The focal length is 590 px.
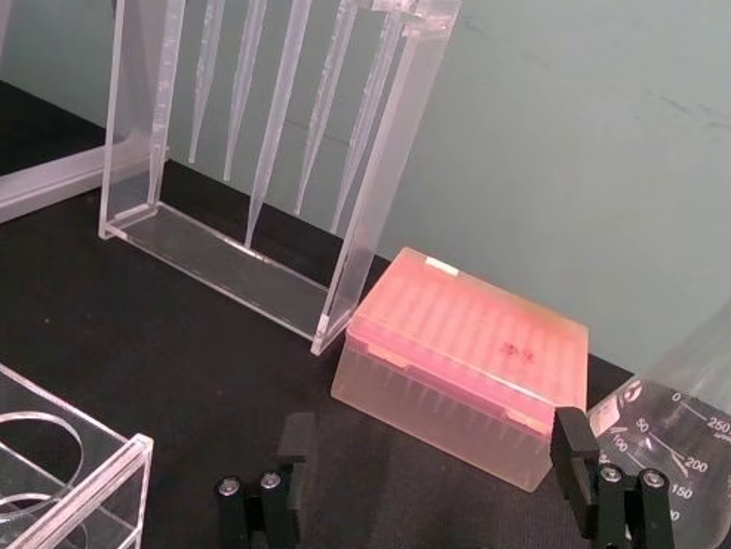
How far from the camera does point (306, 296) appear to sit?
14.22 inches

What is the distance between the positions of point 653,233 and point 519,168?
177mm

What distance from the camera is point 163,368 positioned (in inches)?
11.27

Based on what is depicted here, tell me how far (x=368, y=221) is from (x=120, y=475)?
18.4cm

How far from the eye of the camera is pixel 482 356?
0.28m

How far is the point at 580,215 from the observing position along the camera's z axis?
0.70 m

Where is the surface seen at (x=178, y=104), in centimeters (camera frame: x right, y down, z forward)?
(-25.6, -23.3, 80.0)

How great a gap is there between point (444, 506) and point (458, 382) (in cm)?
5.6

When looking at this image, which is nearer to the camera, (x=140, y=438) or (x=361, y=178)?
(x=140, y=438)

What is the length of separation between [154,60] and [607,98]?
1.613ft

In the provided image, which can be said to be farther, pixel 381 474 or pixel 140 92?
pixel 140 92

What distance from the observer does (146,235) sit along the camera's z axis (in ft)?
1.19

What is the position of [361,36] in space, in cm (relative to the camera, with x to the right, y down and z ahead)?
(-0.5, -27.7, 66.5)

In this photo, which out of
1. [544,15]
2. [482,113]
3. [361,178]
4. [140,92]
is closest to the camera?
[140,92]

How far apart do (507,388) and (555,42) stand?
0.47m

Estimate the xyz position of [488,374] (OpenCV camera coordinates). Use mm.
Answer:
(56, 45, 266)

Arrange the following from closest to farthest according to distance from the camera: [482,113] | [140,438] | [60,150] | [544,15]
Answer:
[140,438] < [60,150] < [544,15] < [482,113]

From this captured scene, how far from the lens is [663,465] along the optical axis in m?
0.26

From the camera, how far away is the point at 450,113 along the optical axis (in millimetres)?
678

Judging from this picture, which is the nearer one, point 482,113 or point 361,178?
point 482,113

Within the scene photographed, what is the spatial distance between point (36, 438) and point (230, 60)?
1.994 feet

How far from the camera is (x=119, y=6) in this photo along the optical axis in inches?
11.23

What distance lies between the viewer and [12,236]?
0.33 meters
